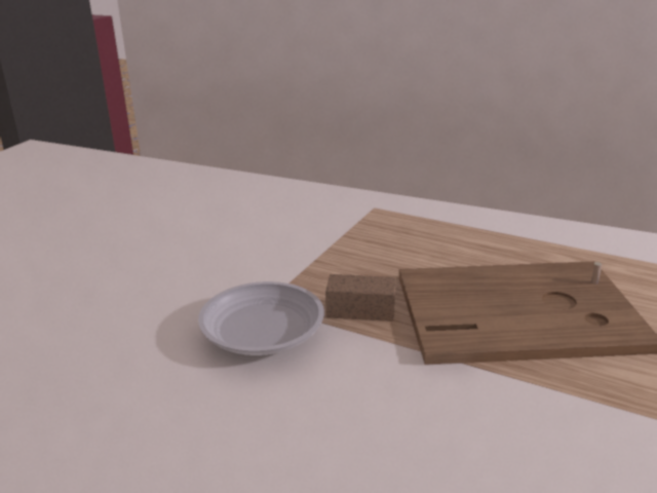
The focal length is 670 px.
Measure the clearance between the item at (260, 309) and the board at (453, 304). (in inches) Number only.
3
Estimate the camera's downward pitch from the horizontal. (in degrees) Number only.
27
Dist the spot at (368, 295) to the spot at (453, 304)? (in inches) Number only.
3
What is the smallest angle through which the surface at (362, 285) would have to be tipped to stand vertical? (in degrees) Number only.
90
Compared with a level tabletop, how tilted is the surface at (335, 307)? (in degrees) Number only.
90
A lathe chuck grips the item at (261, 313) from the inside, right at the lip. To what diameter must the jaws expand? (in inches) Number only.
4
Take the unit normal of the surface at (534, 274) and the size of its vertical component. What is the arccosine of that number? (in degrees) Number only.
0
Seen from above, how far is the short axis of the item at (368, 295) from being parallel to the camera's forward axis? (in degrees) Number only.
7
